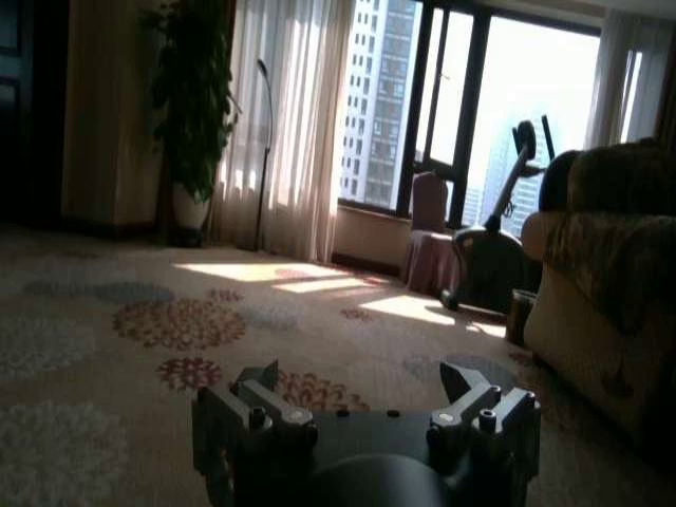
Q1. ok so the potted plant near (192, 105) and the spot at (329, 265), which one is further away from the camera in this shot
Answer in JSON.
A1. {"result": "spot at (329, 265)"}

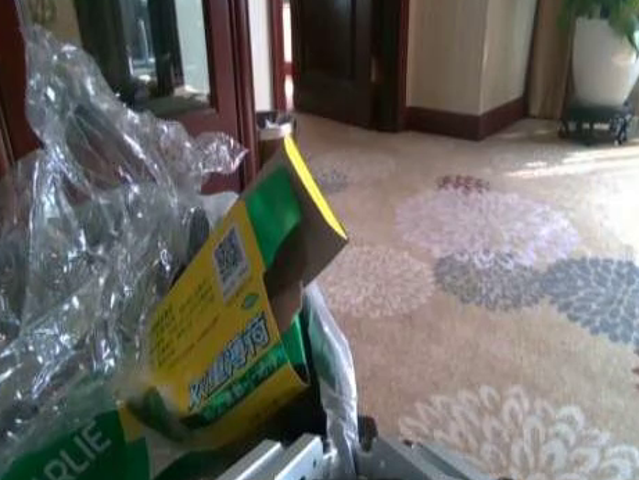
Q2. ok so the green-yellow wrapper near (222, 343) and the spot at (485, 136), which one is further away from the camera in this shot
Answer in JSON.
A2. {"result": "spot at (485, 136)"}

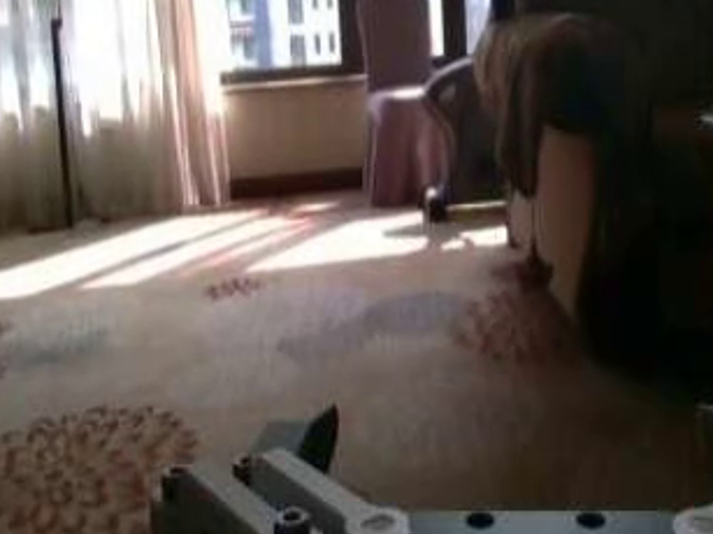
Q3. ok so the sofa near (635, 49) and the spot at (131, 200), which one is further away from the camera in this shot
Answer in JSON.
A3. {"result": "spot at (131, 200)"}

